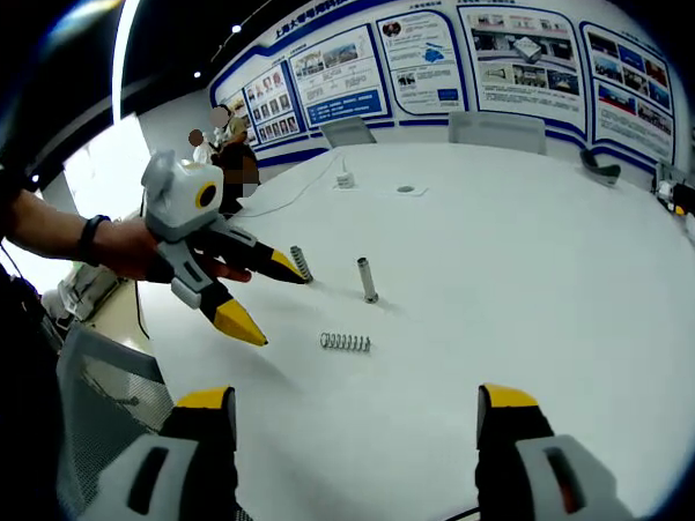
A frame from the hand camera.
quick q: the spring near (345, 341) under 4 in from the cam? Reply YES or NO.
NO

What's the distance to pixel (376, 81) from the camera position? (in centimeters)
Around 188.7 cm

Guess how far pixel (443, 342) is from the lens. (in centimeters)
Around 21.5 cm

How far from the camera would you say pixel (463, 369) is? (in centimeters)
Around 18.6 cm

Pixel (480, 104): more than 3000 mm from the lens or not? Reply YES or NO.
NO

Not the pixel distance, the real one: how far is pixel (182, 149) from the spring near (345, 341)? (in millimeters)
Around 4978 mm

